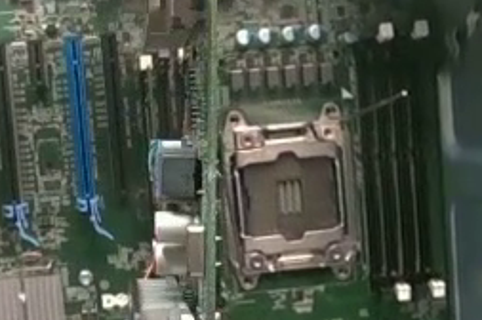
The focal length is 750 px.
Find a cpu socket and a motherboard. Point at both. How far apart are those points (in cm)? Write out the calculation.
Cpu socket: at (290, 195), depth ≈ 43.2 cm
Motherboard: at (35, 134), depth ≈ 42.5 cm
Gap in the image plane ≈ 15.0 cm
Depth gap = 43.2 − 42.5 = 0.7 cm
Distance = √(gap in the image plane² + depth gap²) = √(15.0² + 0.7²) = 15.0 cm
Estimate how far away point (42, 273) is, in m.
0.427
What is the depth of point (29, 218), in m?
0.427
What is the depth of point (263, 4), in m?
0.427
